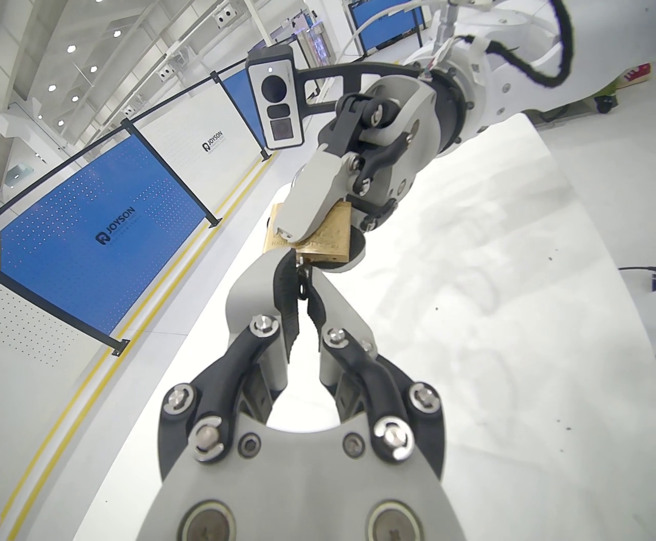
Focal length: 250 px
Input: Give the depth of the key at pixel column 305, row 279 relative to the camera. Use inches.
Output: 4.8in.
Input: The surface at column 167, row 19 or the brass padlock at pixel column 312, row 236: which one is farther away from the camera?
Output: The surface at column 167, row 19.
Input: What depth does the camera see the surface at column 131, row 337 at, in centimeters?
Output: 185.6cm.
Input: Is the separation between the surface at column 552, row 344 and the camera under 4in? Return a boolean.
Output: False
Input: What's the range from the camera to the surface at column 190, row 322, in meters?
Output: 1.665m.
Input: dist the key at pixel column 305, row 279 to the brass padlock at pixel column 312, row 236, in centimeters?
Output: 2.2cm.
